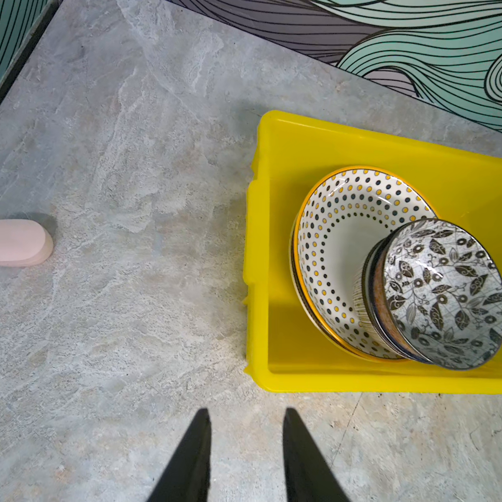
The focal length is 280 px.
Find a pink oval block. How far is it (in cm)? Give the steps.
Pixel: (13, 243)
Opposite edges: (13, 219), (13, 266)
Apparent size = 266 - 219 = 47 px
Physical size ≈ 4.3 cm
Depth = focal length · physical size / apparent size = 280 · 4.3 / 47 = 25.6 cm
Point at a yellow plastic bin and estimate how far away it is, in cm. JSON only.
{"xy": [490, 194], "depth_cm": 37.9}
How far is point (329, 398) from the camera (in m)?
0.312
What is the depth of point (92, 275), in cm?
29.7
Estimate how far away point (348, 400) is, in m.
0.316
